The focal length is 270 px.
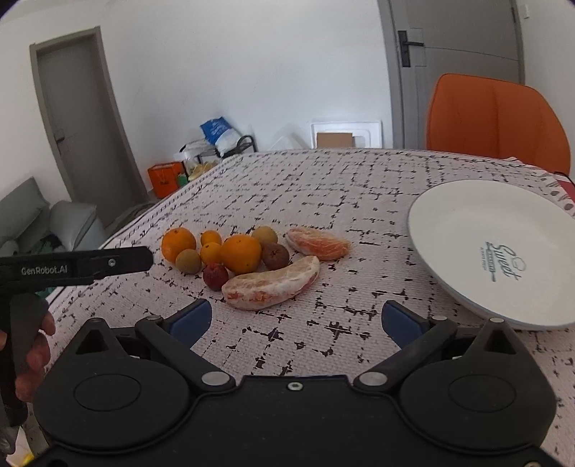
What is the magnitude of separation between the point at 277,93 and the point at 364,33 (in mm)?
720

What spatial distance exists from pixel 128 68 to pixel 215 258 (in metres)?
2.781

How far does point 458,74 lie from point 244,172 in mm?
642

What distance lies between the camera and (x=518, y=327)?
117 mm

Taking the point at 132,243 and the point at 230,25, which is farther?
the point at 230,25

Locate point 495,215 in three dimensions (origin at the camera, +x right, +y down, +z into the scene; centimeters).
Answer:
(21.4, -2.4, 22.9)

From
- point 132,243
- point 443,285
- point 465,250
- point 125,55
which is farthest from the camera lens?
point 125,55

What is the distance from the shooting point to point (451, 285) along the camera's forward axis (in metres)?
0.145

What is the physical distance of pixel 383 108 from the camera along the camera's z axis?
1.441 meters

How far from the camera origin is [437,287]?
0.629ft

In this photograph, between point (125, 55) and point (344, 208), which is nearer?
point (344, 208)

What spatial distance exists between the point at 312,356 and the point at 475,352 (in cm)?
12.5

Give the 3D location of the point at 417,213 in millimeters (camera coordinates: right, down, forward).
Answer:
(108, -21, 222)

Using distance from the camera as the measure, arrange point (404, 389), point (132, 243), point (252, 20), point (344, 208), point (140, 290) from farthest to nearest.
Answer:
point (252, 20) → point (132, 243) → point (344, 208) → point (140, 290) → point (404, 389)

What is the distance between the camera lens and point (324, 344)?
174 millimetres

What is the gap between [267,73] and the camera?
1574 mm

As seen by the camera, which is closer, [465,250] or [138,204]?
[465,250]

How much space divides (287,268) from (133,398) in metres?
0.188

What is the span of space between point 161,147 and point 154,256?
245.8 centimetres

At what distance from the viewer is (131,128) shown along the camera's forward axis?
2156mm

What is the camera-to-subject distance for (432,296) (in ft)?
0.612

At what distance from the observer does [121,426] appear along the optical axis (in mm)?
34

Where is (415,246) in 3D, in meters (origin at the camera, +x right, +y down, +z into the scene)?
(0.088, 0.007, 0.182)
